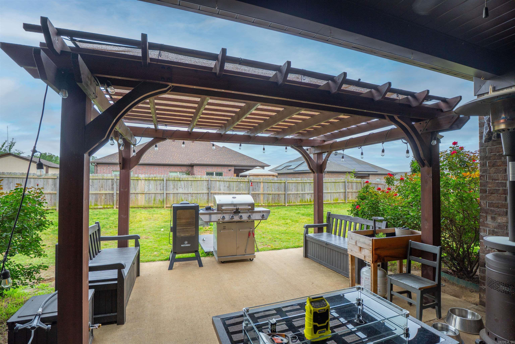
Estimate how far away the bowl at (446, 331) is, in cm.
215.7
